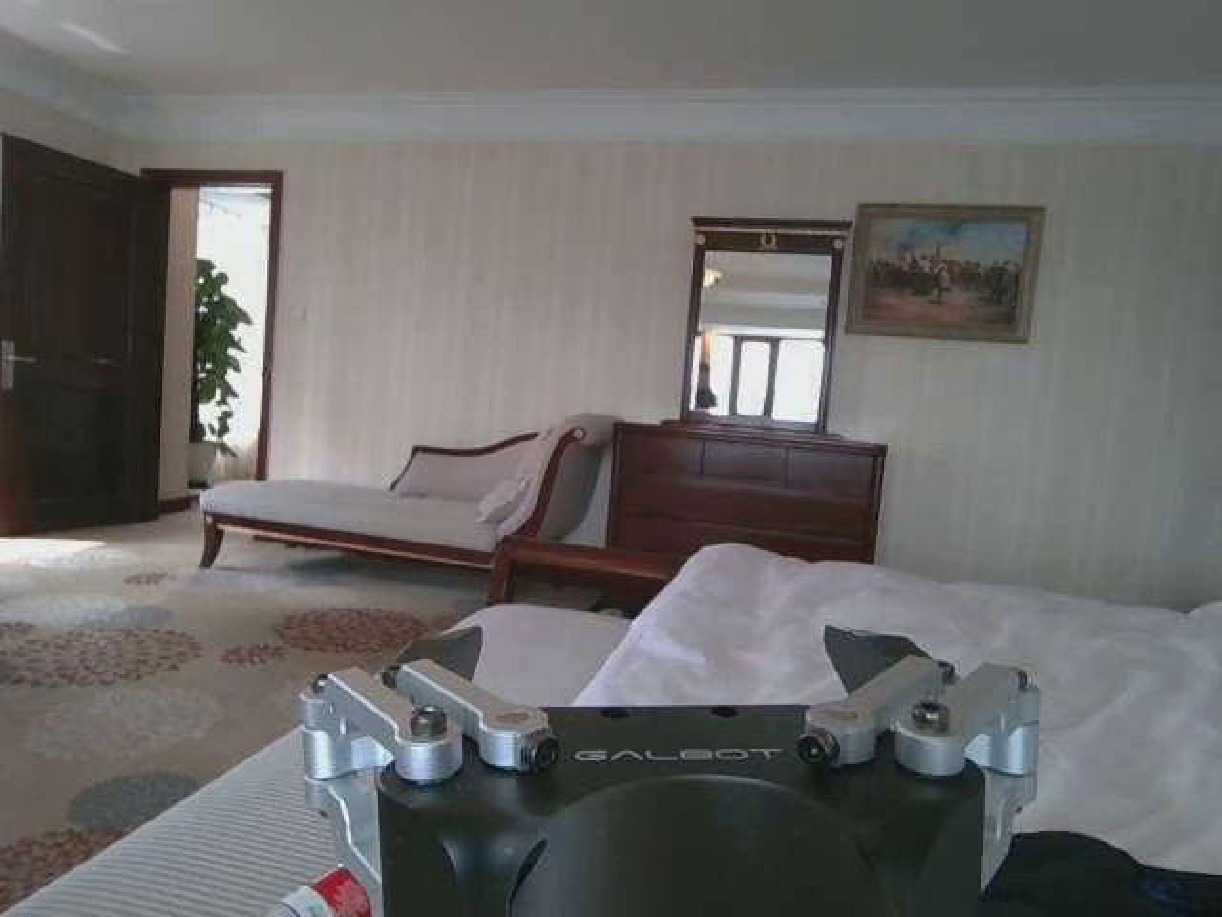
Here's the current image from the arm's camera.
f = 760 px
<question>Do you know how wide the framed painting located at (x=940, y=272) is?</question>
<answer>31in</answer>
